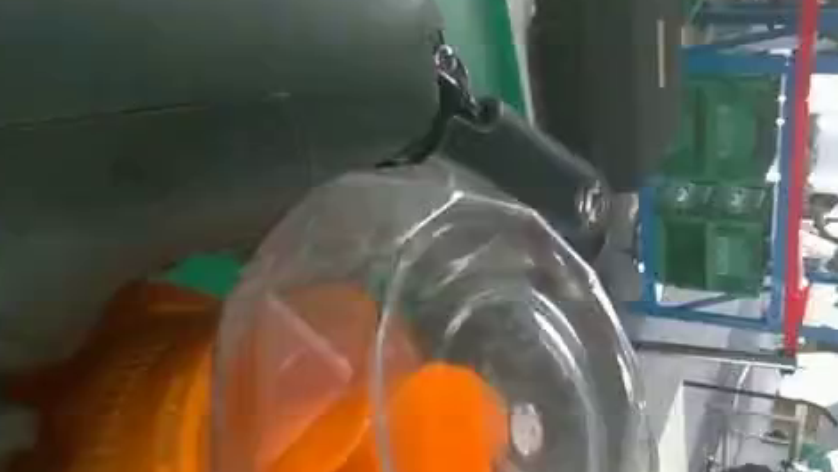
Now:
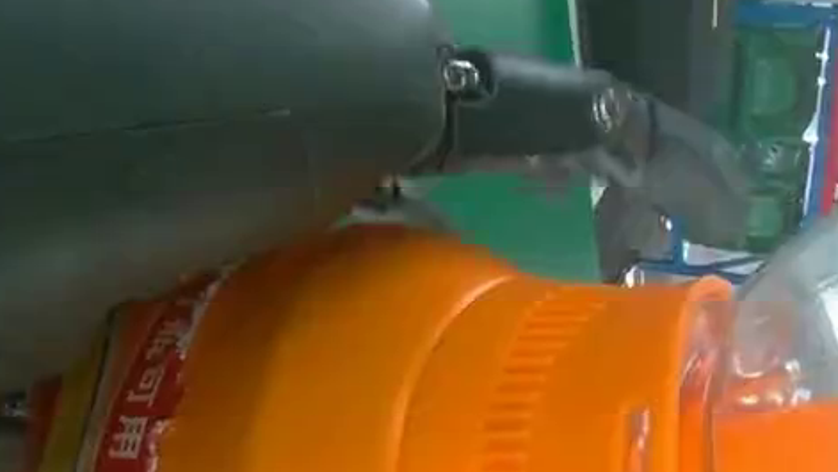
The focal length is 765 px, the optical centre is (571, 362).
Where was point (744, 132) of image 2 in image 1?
[710, 176]
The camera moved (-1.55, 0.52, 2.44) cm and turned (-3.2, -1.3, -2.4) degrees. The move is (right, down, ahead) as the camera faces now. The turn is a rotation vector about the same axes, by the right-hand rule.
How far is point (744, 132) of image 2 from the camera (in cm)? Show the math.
Same point in image 1: (710, 176)
Lens distortion: small
With the camera's turn undone = (710, 176) rotated by (3.2, 1.3, 2.4) degrees = (739, 136)
Shift in x = 739 − 744 = -5 px, too small to triangulate
Depth by eye ≈ 251.9 cm
